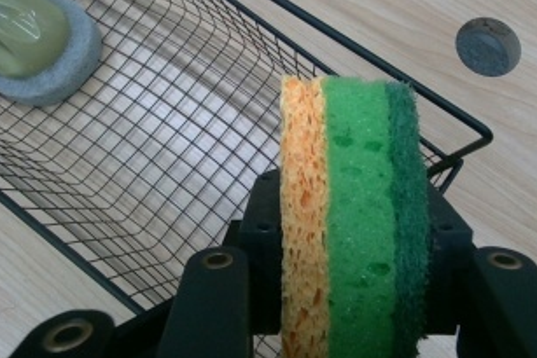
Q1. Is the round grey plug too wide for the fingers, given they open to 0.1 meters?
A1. no

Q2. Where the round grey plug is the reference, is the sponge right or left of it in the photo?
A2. left

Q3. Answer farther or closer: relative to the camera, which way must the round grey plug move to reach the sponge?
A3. closer

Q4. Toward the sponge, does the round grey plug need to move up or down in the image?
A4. down

